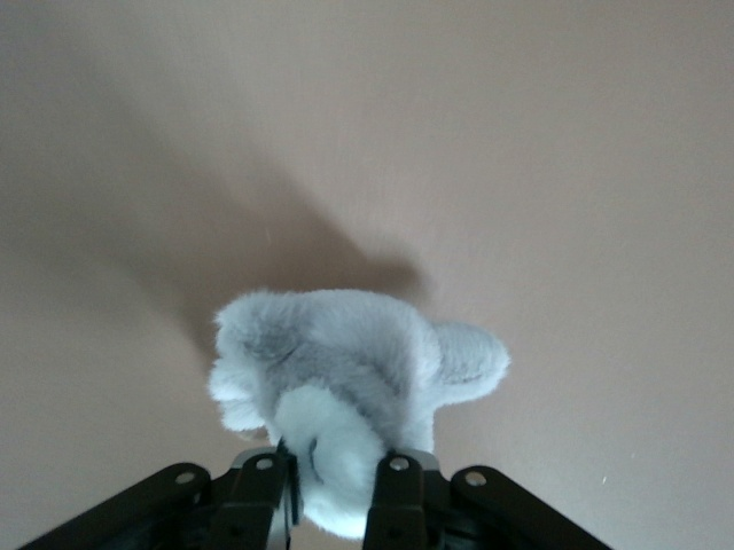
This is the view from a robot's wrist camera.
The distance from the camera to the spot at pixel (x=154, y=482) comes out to 10.8 centimetres.
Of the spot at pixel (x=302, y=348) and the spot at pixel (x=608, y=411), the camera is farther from the spot at pixel (x=608, y=411).
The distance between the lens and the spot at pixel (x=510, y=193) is 20.7 centimetres.
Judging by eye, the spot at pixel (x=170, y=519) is 10.1 centimetres from the camera.
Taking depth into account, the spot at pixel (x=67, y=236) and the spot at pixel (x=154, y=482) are 11.1 centimetres apart.
